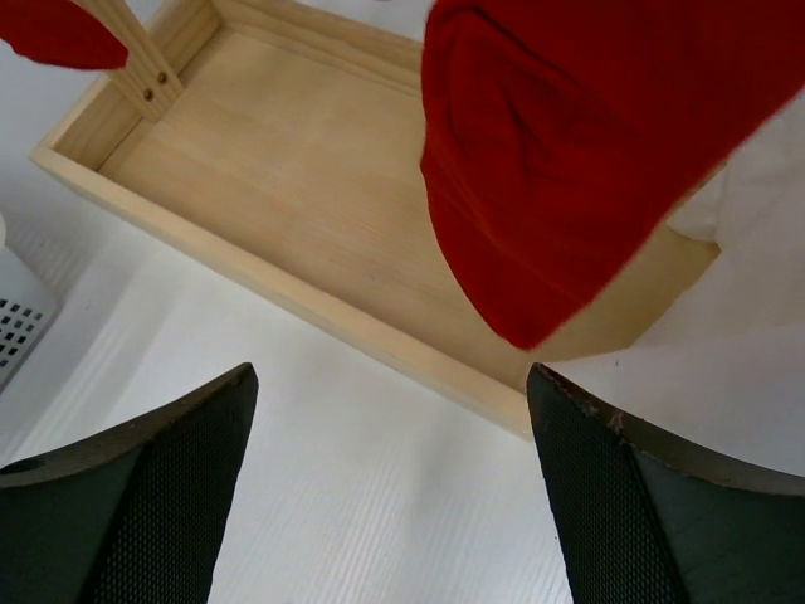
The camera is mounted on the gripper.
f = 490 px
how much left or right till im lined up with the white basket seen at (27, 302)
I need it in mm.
left 277 millimetres
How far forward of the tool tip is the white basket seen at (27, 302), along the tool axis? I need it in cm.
15.7 centimetres
